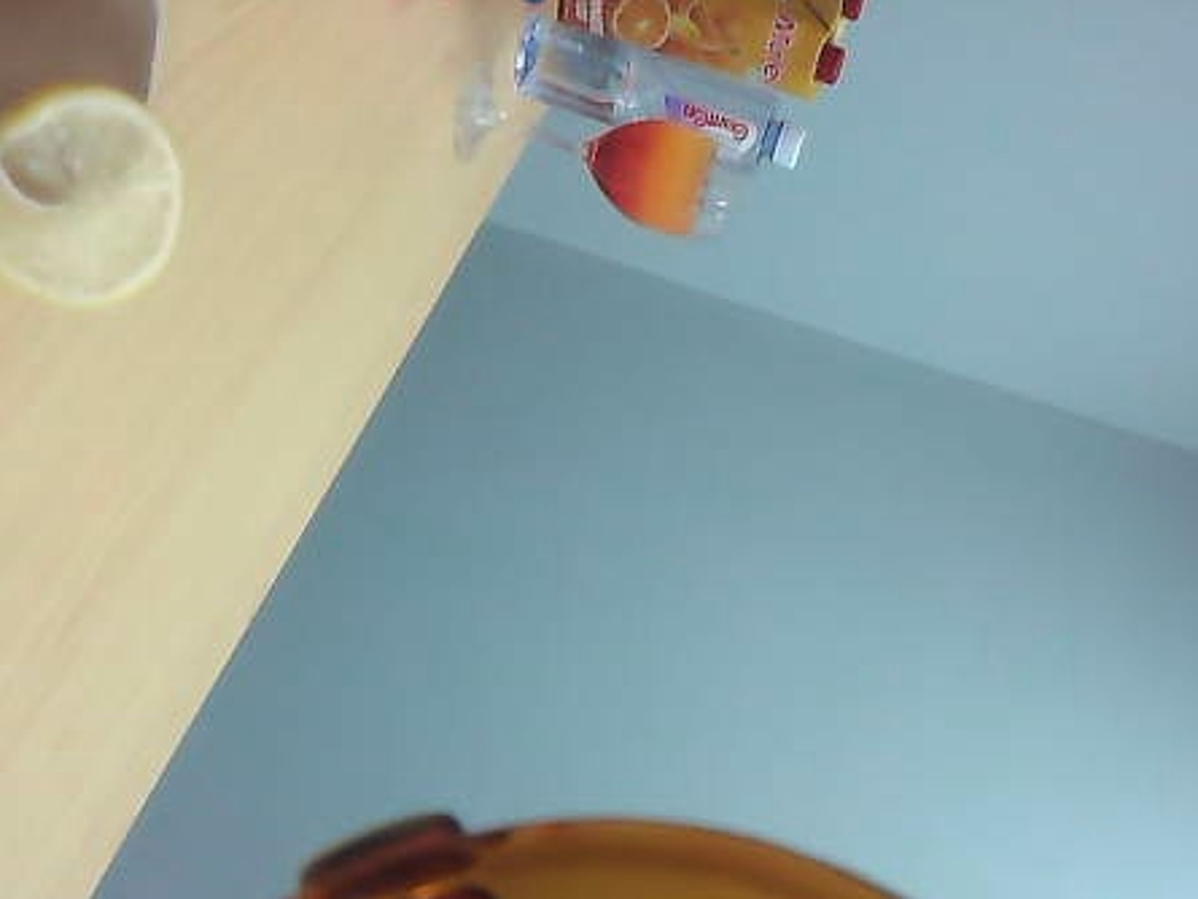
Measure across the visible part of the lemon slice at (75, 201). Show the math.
True size: about 5.5 cm
Edge pixels: (17, 283), (143, 106)
Size in pixels = sqrt((143 - 17)^2 + (283 - 106)^2) = 217 px
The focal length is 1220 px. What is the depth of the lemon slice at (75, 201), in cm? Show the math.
Distance from the camera = focal length * true size / size in pixels = 1220 * 5.5 / 217 = 30.9 cm
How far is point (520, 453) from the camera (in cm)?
216.2
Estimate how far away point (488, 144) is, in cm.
95.1
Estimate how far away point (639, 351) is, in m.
2.378
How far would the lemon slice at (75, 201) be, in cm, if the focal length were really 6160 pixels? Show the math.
Distance from the camera = focal length * true size / size in pixels = 6160 * 5.5 / 217 = 156.1 cm
